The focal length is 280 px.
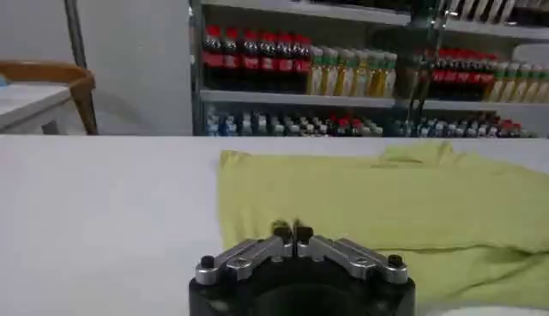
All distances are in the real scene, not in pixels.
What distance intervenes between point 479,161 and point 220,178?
454mm

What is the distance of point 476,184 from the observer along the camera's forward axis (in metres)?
0.410

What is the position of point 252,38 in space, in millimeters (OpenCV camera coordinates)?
(-94, -510, 1168)

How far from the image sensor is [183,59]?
5.272 ft

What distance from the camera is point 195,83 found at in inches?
41.38

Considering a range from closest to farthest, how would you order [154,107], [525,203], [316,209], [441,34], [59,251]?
[59,251], [316,209], [525,203], [441,34], [154,107]

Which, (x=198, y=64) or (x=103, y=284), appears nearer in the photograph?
(x=103, y=284)

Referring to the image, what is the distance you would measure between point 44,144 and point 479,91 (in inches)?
70.59

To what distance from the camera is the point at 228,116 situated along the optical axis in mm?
1368

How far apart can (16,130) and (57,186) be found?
1.265ft

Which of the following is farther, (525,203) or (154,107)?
(154,107)

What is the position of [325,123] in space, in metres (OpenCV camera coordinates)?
(0.253, -0.193, 1.429)

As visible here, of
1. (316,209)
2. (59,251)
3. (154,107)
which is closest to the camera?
(59,251)

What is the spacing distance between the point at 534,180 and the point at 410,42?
1.003m

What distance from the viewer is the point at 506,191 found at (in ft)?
1.306

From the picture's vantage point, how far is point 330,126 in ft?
4.586

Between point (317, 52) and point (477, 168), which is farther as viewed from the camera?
point (317, 52)

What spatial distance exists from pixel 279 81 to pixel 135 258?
1105 millimetres

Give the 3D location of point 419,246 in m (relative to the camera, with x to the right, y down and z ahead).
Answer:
(0.139, 0.083, 0.273)

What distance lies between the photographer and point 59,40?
147.7cm

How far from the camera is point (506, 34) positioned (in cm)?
136.2

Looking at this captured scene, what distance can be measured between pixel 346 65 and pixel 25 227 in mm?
1235

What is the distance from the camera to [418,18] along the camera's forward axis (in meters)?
1.199
